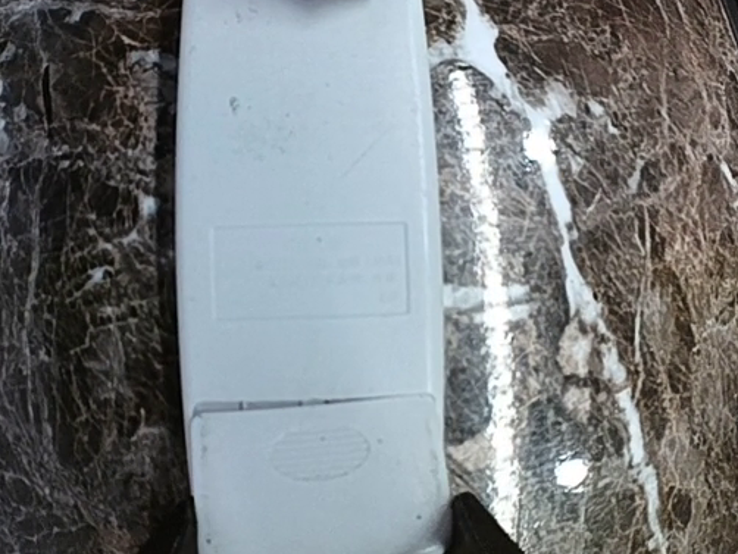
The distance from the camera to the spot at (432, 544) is 8.7 cm.
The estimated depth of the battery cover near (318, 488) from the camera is 8.9 cm.
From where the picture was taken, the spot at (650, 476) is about 12.7 cm away.
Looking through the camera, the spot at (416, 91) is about 9.8 cm away.
